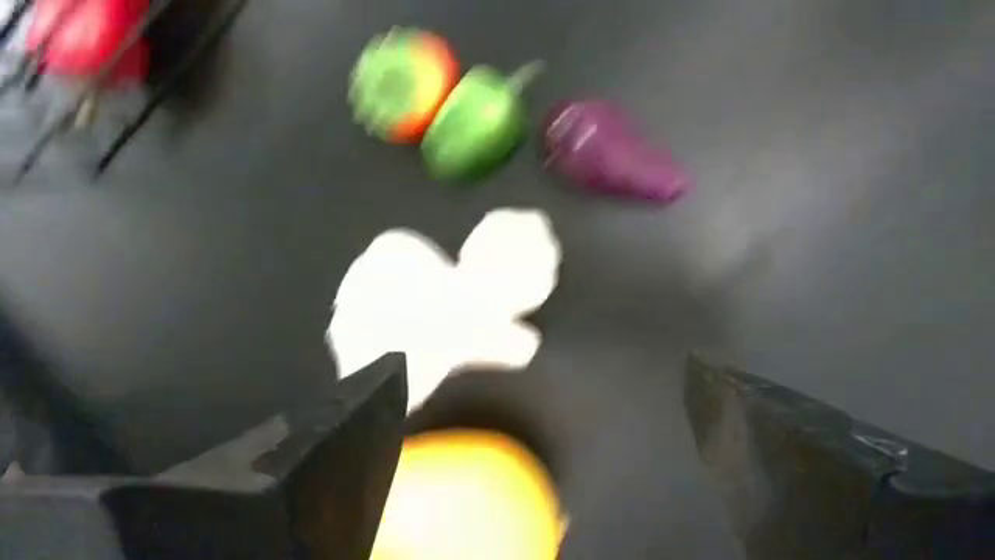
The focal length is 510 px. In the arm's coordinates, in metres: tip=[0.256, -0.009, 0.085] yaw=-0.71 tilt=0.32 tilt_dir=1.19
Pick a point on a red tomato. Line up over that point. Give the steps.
Red tomato: at (95, 25)
Spot straight below the gripper: (553, 321)
Gap right in the image ≈ -0.167 m
Gap up in the image ≈ 0.112 m
Image right, in the arm's axes = (cos(yaw), sin(yaw)) = (cos(-0.71), sin(-0.71)) = (0.758, -0.652)
Image up, in the arm's axes = (-sin(yaw), cos(yaw)) = (0.652, 0.758)
Move = gap right × image right + gap up × image up = -0.167 × (0.758, -0.652) + 0.112 × (0.652, 0.758) = (-0.054, 0.194) m
Goal = tip + move = (0.256, -0.009) + (-0.054, 0.194) = (0.202, 0.185) m
Distance to move = √((-0.054)² + 0.194²) = 0.201 m
Lined up before the move (within 0.02 m)? 0.201 ≥ 0.02, so no
